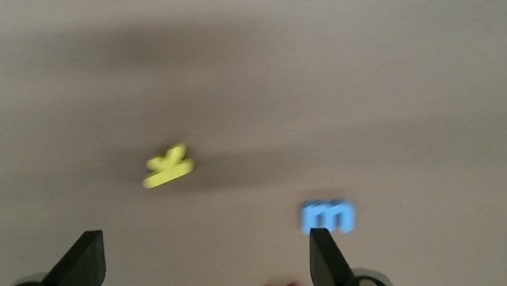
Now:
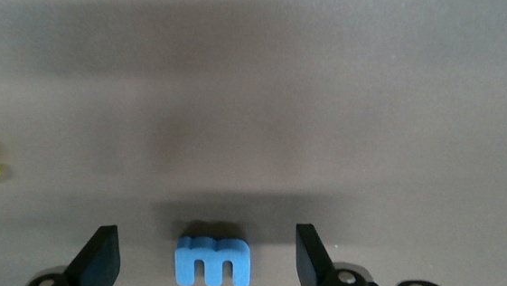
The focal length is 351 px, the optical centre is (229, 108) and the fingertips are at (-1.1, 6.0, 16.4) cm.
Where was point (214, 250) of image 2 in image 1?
[330, 206]
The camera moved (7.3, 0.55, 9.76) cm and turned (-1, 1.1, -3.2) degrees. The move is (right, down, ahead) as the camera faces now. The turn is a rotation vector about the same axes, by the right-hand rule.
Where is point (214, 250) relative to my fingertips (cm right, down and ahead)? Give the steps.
Match in image 1: (330, 206)
Lens distortion: small
Without the rotation = (330, 206) rotated by (1, -1.1, 3.2) degrees = (317, 204)
Shift in x = 317 − 214 = 103 px
Pixels from centre = 317 − 229 = 88 px
Depth = (focal length × move right − pixels from centre × move ahead) ÷ shift = (351 × 7.3 − 88 × 9.76) ÷ 103 = (2562.3 − 858.88) ÷ 103 = 1703.42 ÷ 103 = 16.5 cm
Right of the camera = (x − centre x) × depth ÷ focal length = (214 − 229) × 16.5 ÷ 351 = -0.7 cm
Down from the camera = (y − centre y) × depth ÷ focal length = (250 − 108) × 16.5 ÷ 351 = 6.7 cm
From the fingertips = (right, down, depth) − fingertips = (-0.7, 6.7, 16.5) − (-1.1, 6.0, 16.4) = (0.4, 0.7, 0.1) cm
Would closing now pinch that exact spot? yes
